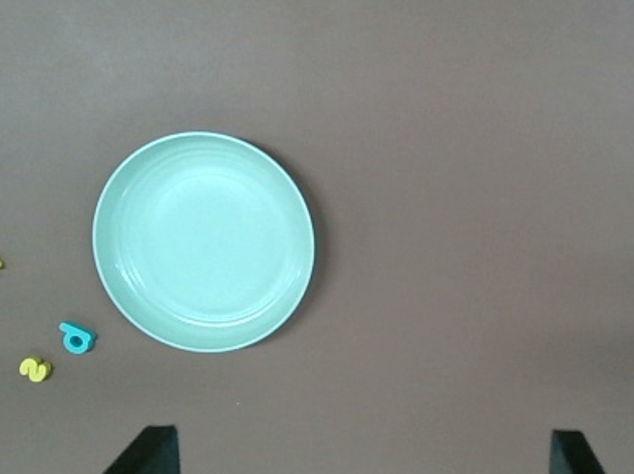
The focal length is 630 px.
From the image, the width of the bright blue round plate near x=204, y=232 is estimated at 20.0 cm.
